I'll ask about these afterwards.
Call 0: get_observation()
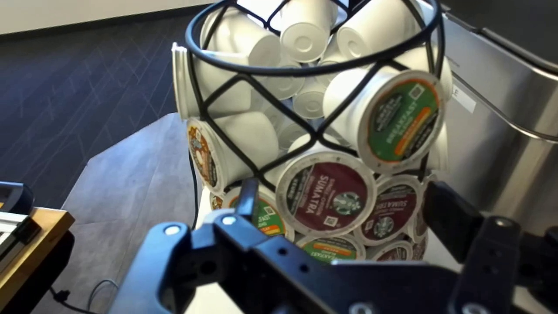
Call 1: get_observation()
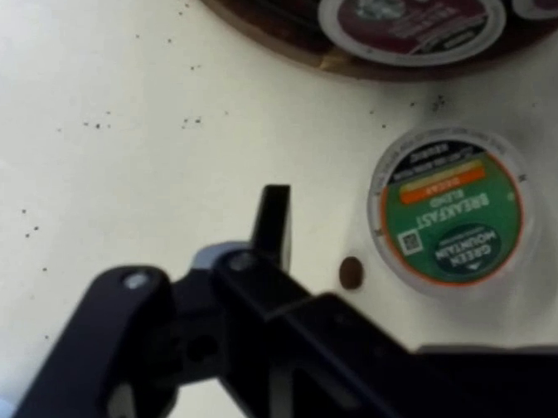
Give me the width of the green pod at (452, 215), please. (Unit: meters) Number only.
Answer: 0.044
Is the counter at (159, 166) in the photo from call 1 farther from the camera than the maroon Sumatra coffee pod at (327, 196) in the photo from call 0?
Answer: Yes
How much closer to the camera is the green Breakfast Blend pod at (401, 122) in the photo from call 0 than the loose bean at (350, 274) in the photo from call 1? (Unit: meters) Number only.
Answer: 0.054
